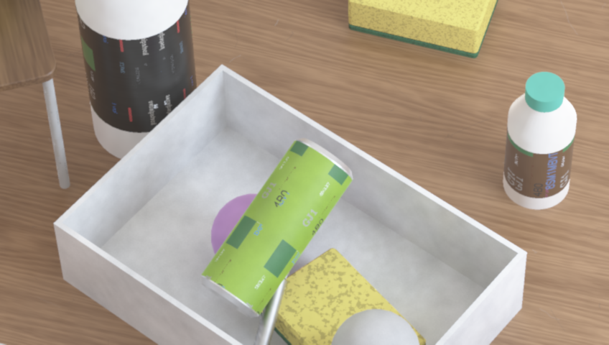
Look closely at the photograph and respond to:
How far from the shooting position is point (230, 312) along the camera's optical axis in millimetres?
1842

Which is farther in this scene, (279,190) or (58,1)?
(58,1)

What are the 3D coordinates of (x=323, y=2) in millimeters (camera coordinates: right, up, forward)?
(16, 146, 2038)

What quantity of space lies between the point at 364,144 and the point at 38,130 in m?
0.270

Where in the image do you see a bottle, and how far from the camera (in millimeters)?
[539, 144], 1832 millimeters

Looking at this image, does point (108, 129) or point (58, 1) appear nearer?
point (108, 129)

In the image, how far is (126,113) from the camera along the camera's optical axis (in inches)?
74.27

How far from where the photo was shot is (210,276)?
5.782 feet

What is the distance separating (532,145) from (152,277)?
1.034 ft

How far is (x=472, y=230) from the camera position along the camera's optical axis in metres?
1.805

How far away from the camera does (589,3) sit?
2030mm

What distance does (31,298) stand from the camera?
1.857 meters

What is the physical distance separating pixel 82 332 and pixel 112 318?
26 mm

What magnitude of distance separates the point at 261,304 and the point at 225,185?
0.580 ft

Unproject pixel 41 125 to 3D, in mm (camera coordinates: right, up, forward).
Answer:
(-218, 39, 1962)

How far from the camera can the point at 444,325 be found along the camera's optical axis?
1.830m

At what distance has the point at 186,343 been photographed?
1792 mm
